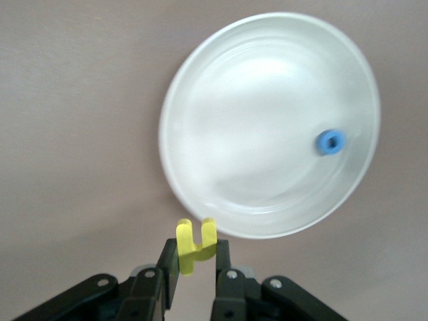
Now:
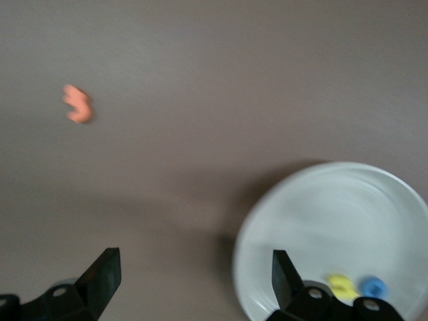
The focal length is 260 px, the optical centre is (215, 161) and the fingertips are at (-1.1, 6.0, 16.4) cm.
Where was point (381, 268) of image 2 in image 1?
[327, 118]
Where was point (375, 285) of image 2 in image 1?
[329, 138]
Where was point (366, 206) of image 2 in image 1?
[281, 65]
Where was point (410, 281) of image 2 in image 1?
[361, 113]
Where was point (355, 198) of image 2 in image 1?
[266, 63]
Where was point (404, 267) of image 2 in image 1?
[348, 103]
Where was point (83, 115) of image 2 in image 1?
out of view
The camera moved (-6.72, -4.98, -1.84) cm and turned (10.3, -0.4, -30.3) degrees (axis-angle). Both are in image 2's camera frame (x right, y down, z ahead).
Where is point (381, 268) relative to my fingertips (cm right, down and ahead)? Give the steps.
Match in image 1: (327, 118)
Lens distortion: small
Corrected for the turn = (327, 118) rotated by (-10.3, 0.4, 30.3) degrees = (324, 226)
Disparity in x = 324 - 381 = -57 px
Pixels from centre = 324 - 215 = 109 px
Depth = (focal length × move right - pixels from centre × move ahead) / disparity = (260 × (-6.72) - 109 × (-1.84)) / (-57) = (-1747.2 - (-200.56)) / (-57) = -1546.64 / (-57) = 27.1 cm
Right of the camera ≈ 17.5 cm
Down from the camera ≈ 11.4 cm
Offset = (right, down, depth) - fingertips = (17.5, 11.4, 27.1) - (-1.1, 6.0, 16.4) = (18.6, 5.4, 10.7) cm
Between the fingers? no
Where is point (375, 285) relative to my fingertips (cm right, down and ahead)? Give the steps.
Match in image 1: (329, 138)
Lens distortion: small
Corrected for the turn = (329, 138) rotated by (-10.3, 0.4, 30.3) degrees = (317, 245)
Disparity in x = 317 - 375 = -58 px
Pixels from centre = 317 - 215 = 102 px
Depth = (focal length × move right - pixels from centre × move ahead) / disparity = (260 × (-6.72) - 102 × (-1.84)) / (-58) = (-1747.2 - (-187.68)) / (-58) = -1559.52 / (-58) = 26.9 cm
Right of the camera ≈ 16.8 cm
Down from the camera ≈ 13.0 cm
Offset = (right, down, depth) - fingertips = (16.8, 13.0, 26.9) - (-1.1, 6.0, 16.4) = (17.9, 7.0, 10.5) cm
Between the fingers? no
